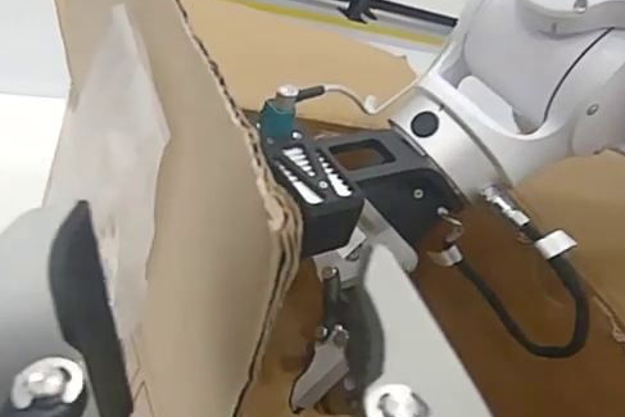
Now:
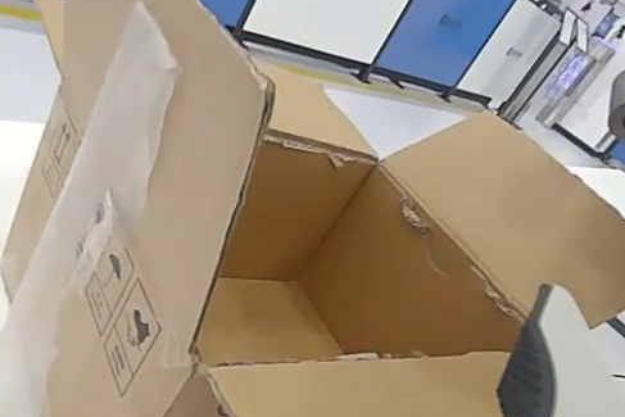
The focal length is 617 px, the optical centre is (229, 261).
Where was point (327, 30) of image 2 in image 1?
out of view
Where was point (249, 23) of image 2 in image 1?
out of view
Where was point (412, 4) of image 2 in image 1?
out of view
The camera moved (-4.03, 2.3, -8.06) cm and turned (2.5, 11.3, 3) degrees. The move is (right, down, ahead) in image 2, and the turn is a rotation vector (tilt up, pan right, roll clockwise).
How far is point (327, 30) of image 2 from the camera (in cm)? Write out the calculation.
In image 1: out of view, so can't triangulate
Estimated depth ≈ 391.4 cm
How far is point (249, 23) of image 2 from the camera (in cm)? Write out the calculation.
In image 1: out of view, so can't triangulate
Estimated depth ≈ 353.2 cm
